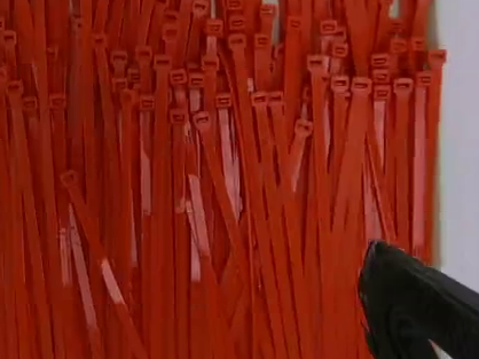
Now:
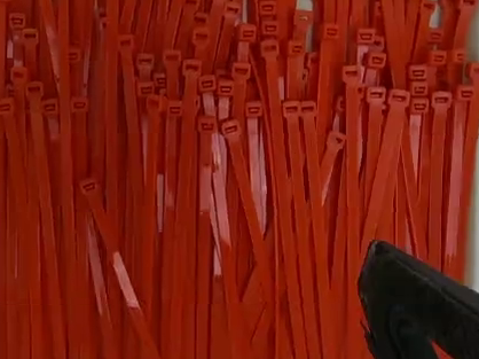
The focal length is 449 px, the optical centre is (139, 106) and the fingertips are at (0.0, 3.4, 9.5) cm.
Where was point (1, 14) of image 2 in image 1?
out of view
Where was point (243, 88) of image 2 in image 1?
[213, 81]
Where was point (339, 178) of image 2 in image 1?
[308, 163]
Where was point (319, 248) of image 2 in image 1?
[291, 232]
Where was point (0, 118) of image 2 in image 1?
out of view
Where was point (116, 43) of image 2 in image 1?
[91, 41]
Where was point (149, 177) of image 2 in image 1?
[125, 167]
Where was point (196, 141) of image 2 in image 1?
[169, 132]
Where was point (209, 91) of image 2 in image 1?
[180, 84]
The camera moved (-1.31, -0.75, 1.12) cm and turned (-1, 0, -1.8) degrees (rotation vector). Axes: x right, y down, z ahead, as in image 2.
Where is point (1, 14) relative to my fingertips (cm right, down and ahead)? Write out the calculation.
In image 1: out of view, so can't triangulate
Estimated depth ~ 22.7 cm
Right of the camera = (x - centre x) * depth / focal length = (1 - 139) * 22.7 / 449 = -7.0 cm
Down from the camera = (y - centre y) * depth / focal length = (14 - 106) * 22.7 / 449 = -4.7 cm
From the fingertips = (right, down, depth) - fingertips = (-7.0, -4.7, 22.7) - (0.0, 3.4, 9.5) = (-7.0, -8.1, 13.2) cm
Would closing now pinch that exact spot? no
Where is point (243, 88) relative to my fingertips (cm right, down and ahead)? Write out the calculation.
In image 1: (213, 81)
Lens distortion: small
Without the rotation = (213, 81) rotated by (1, 0, 1.8) degrees = (214, 75)
Disparity in x = 214 - 243 = -29 px
Pixels from centre = 214 - 139 = 75 px
Depth = (focal length * move right - pixels from centre * move ahead) / disparity = (449 * (-1.31) - 75 * 1.12) / (-29) = (-588.19 - 84) / (-29) = -672.19 / (-29) = 23.2 cm
Right of the camera = (x - centre x) * depth / focal length = (243 - 139) * 23.2 / 449 = 5.4 cm
Down from the camera = (y - centre y) * depth / focal length = (88 - 106) * 23.2 / 449 = -0.9 cm
From the fingertips = (right, down, depth) - fingertips = (5.4, -0.9, 23.2) - (0.0, 3.4, 9.5) = (5.4, -4.3, 13.7) cm
Would closing now pinch that exact spot? no
